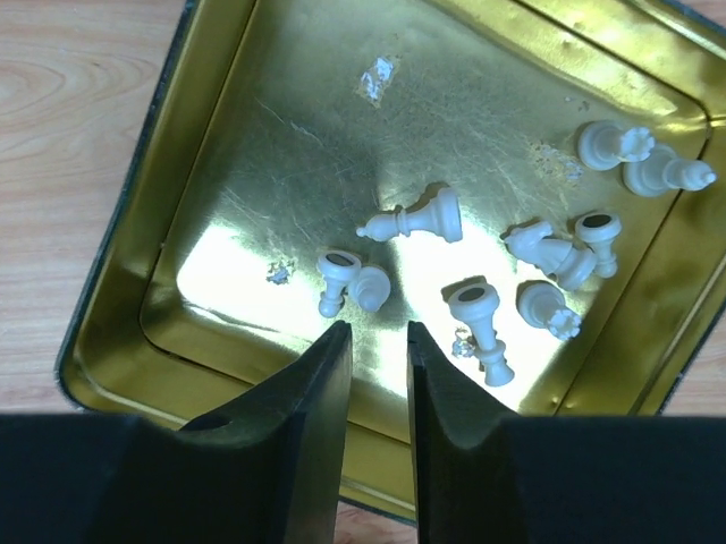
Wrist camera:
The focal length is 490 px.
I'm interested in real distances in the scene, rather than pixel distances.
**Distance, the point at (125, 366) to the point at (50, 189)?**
About 7.2 centimetres apart.

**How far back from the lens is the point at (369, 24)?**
16.7 centimetres or so.

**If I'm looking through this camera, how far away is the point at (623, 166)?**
Roughly 17.4 centimetres.

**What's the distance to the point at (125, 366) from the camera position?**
It's roughly 16.8 centimetres from the lens.

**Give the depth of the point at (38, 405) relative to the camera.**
Looks like 20.2 centimetres.

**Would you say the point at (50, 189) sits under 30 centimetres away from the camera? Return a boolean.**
true

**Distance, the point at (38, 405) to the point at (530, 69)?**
Estimated: 22.8 centimetres.

